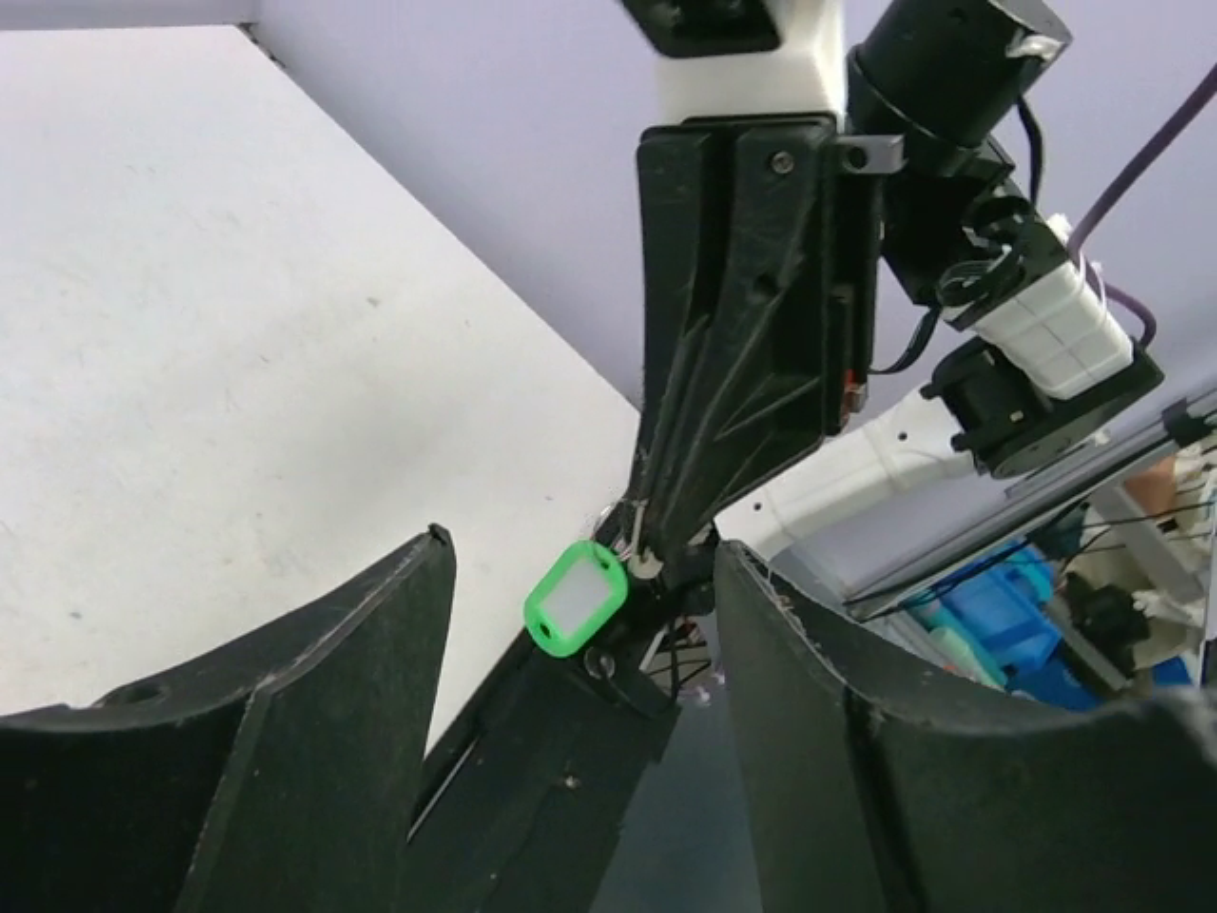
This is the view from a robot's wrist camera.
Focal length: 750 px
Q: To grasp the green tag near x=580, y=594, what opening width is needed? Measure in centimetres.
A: 2.0 centimetres
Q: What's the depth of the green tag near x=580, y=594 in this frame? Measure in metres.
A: 0.209 metres
